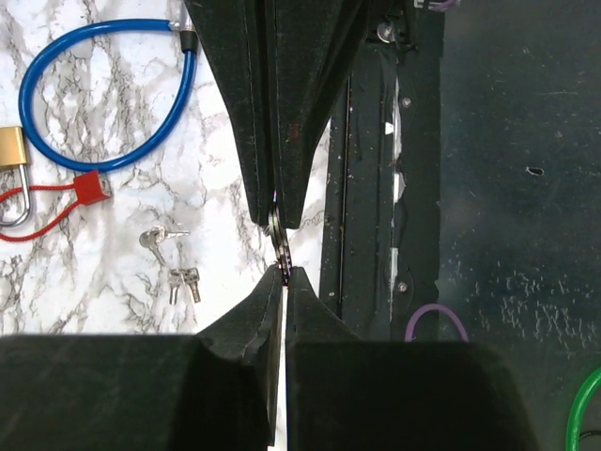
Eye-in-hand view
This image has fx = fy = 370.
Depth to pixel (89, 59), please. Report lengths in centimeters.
45.0
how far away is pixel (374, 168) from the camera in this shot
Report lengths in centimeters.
47.4
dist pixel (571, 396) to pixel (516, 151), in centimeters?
32.5
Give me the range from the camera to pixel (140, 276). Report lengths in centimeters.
43.1
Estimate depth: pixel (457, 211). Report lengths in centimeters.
47.8
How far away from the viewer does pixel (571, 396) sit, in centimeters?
46.7
